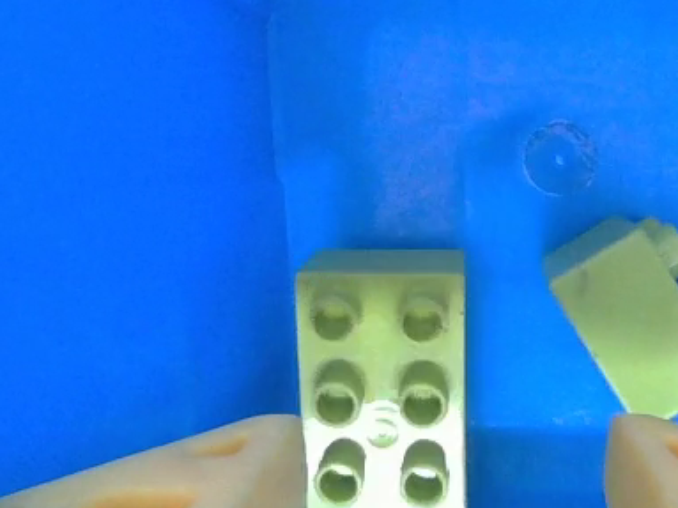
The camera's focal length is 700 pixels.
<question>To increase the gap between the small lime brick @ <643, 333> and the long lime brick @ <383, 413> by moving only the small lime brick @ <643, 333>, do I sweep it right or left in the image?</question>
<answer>Right.</answer>
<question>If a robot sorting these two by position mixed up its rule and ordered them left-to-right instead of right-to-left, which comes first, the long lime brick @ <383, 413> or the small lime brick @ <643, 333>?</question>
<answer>The long lime brick.</answer>
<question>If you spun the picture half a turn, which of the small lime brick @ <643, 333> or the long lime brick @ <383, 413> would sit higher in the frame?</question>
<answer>The long lime brick.</answer>
